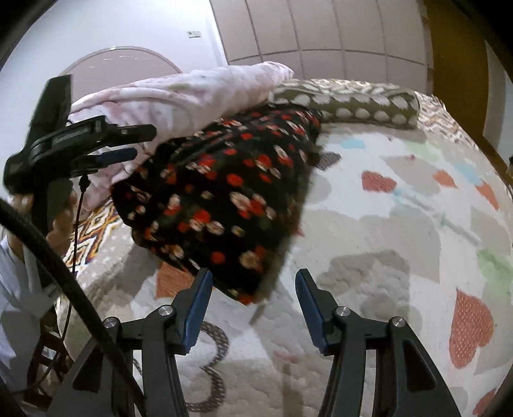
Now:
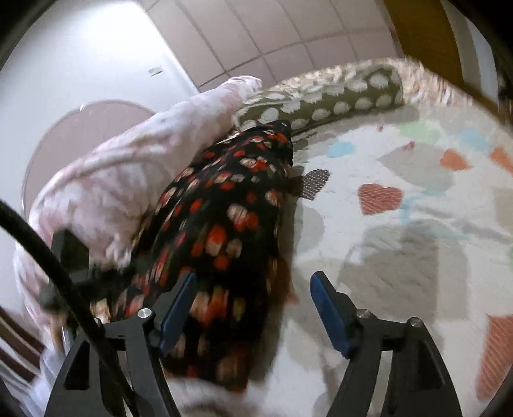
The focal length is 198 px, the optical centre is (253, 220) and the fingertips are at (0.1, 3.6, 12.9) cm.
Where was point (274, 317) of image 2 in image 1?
[281, 249]
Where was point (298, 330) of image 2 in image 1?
[300, 260]
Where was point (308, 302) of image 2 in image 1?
[312, 237]
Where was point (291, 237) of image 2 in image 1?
[304, 192]
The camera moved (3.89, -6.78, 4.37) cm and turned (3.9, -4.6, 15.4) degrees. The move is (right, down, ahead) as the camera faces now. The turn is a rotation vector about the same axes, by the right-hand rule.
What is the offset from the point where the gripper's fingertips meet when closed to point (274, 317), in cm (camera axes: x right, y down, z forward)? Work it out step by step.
Same point in image 1: (281, 249)
Lens distortion: too large to triangulate
Estimated depth ~ 17.1 cm
Right of the camera ~ 2.0 cm
Down from the camera ~ 9.2 cm
From the fingertips = (right, down, depth) - fingertips = (2.0, 9.2, 17.1) - (0.1, 3.6, 12.9) = (1.9, 5.6, 4.2) cm
Between the fingers? no
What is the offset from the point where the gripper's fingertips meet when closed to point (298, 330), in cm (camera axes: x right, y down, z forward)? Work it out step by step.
Same point in image 1: (300, 260)
Lens distortion: too large to triangulate
Estimated depth ~ 14.8 cm
Right of the camera ~ 3.9 cm
Down from the camera ~ 9.5 cm
From the fingertips = (right, down, depth) - fingertips = (3.9, 9.5, 14.8) - (0.1, 3.6, 12.9) = (3.8, 5.9, 1.9) cm
Between the fingers? no
